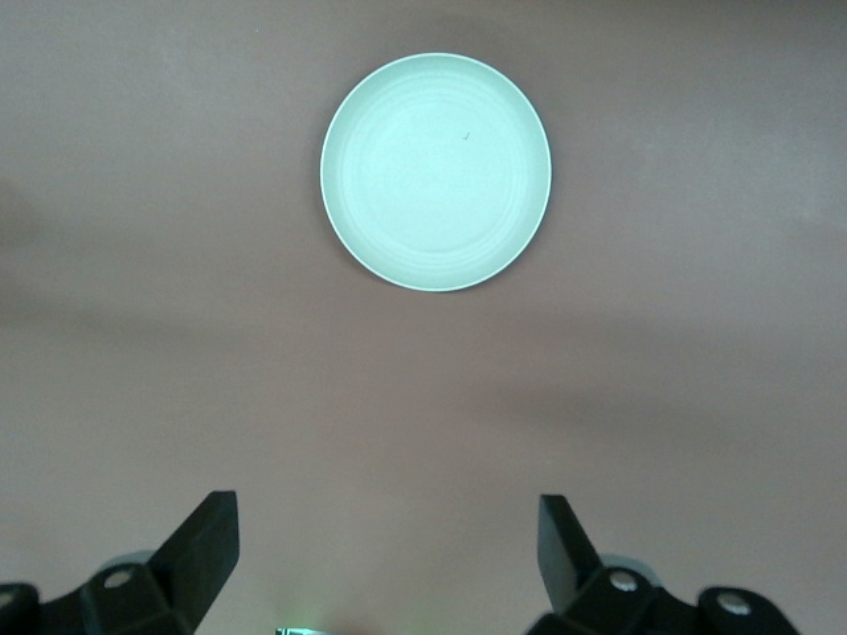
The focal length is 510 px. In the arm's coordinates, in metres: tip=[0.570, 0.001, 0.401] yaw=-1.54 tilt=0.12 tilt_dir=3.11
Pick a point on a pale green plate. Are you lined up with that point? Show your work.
Pale green plate: pixel (437, 155)
Spot straight below the gripper: (415, 290)
Error right in the picture ≈ 0.024 m
Error up in the picture ≈ 0.137 m
Picture right, in the arm's axes = (cos(yaw), sin(yaw)) = (cos(-1.54), sin(-1.54)) = (0.031, -1.000)
Picture up, in the arm's axes = (-sin(yaw), cos(yaw)) = (1.000, 0.031)
Move = error right · picture right + error up · picture up = 0.024 · (0.031, -1.000) + 0.137 · (1.000, 0.031) = (0.138, -0.020) m
Target = tip + move = (0.570, 0.001) + (0.138, -0.020) = (0.708, -0.019) m
Length of the move = √(0.138² + (-0.020)²) = 0.139 m
Lined up (within 0.02 m)? 0.139 ≥ 0.02, so no
